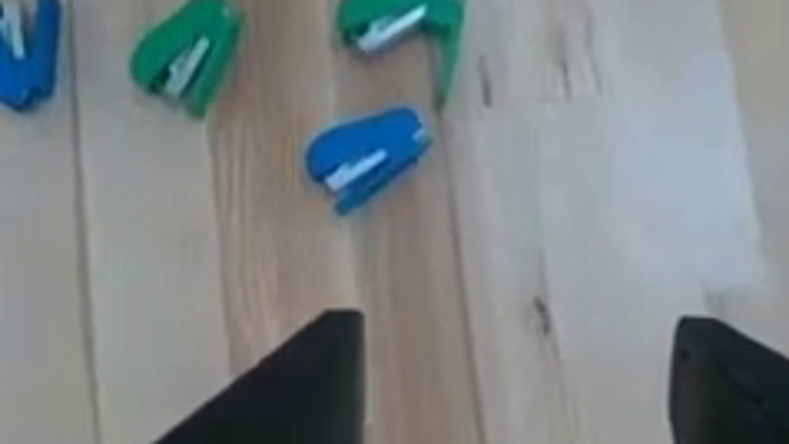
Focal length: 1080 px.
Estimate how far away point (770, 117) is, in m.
0.352
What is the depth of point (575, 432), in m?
0.339
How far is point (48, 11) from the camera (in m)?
0.358
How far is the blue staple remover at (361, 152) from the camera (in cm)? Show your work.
True size ≈ 3.6 cm
Endpoints: (323, 183), (412, 114)
Size in pixels = sqrt((412 - 323)^2 + (183 - 114)^2) = 113 px
Depth = focal length * true size / size in pixels = 1080 * 3.6 / 113 = 34.4 cm
